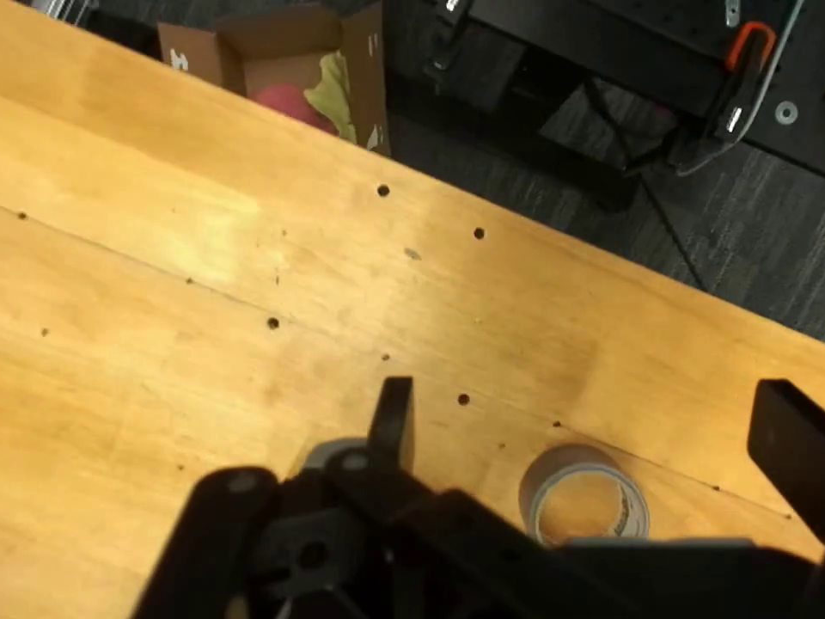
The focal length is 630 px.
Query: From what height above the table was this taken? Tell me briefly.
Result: It's 19.3in up.
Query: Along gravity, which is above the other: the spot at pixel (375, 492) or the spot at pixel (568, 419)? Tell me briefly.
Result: The spot at pixel (375, 492) is higher.
